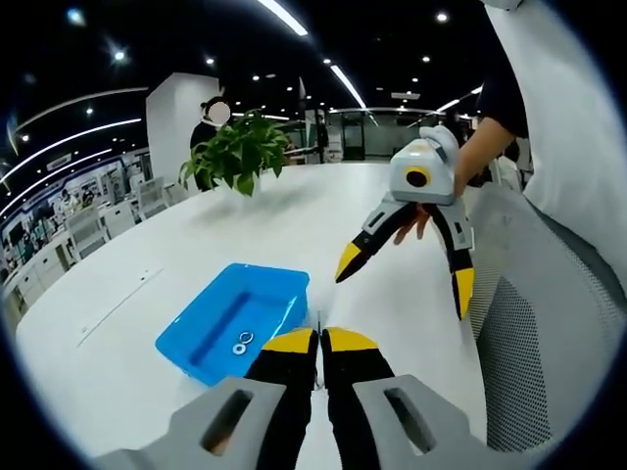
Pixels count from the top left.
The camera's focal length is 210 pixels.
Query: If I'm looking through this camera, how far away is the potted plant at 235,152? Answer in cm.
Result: 51.5 centimetres.
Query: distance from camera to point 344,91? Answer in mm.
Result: That's 4353 millimetres.
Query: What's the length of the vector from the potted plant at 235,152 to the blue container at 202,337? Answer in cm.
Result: Roughly 48.5 centimetres in a straight line.
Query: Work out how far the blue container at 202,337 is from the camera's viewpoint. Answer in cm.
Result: Approximately 20.0 centimetres.
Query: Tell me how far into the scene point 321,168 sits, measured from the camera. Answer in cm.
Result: Roughly 147.9 centimetres.
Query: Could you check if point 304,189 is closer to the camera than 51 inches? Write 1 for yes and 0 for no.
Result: 1
